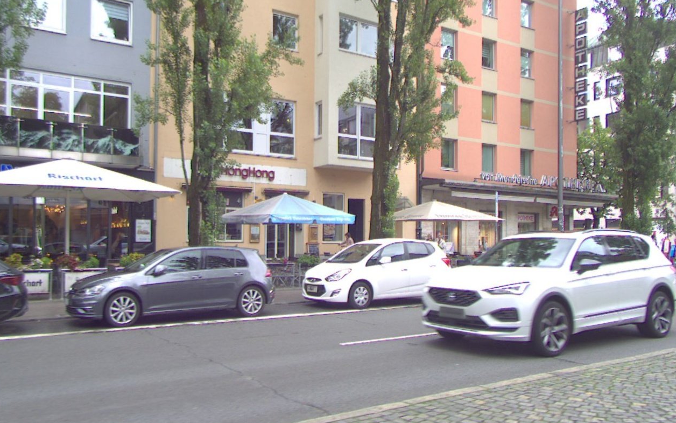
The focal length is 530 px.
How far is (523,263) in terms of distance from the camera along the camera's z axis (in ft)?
26.6

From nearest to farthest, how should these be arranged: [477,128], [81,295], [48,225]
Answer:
[81,295] < [48,225] < [477,128]

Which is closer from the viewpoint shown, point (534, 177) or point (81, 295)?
point (81, 295)

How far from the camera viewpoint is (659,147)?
28553 mm

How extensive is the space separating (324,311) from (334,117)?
14433 millimetres

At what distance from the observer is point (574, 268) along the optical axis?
785 centimetres

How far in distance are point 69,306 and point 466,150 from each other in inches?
989

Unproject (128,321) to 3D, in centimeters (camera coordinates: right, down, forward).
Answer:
(-379, 191, 919)

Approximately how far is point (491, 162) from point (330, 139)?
12.1 meters

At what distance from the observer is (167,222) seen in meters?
20.6

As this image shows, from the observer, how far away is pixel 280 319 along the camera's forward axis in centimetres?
972

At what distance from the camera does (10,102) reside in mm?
18688

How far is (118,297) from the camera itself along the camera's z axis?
30.1ft

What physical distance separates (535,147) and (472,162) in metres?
5.56

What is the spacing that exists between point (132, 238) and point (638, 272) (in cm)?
1665

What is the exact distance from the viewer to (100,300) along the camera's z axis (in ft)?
29.4

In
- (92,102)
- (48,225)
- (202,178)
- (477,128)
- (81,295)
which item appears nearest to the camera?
(81,295)

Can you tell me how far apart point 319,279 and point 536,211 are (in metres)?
25.3

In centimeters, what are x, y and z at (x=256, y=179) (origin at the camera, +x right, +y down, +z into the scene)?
(-359, -133, 2303)

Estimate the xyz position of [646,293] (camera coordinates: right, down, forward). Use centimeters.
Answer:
(475, 124, 881)

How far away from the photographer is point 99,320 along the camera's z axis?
9058 mm

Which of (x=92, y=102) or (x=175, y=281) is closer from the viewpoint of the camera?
(x=175, y=281)

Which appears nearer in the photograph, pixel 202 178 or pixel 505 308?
pixel 505 308
